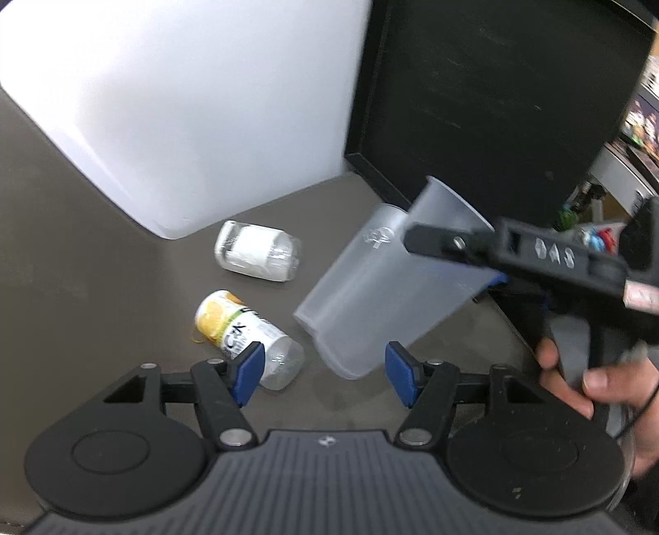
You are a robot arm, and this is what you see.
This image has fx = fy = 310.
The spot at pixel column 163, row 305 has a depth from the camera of 14 inches.
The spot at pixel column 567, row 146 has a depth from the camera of 9 inches.
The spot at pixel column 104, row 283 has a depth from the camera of 10 inches.
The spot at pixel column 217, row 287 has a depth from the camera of 16 inches.
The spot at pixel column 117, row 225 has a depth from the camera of 13 inches.
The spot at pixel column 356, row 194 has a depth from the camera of 20 inches.
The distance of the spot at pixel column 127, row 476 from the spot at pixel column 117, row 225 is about 15 inches.
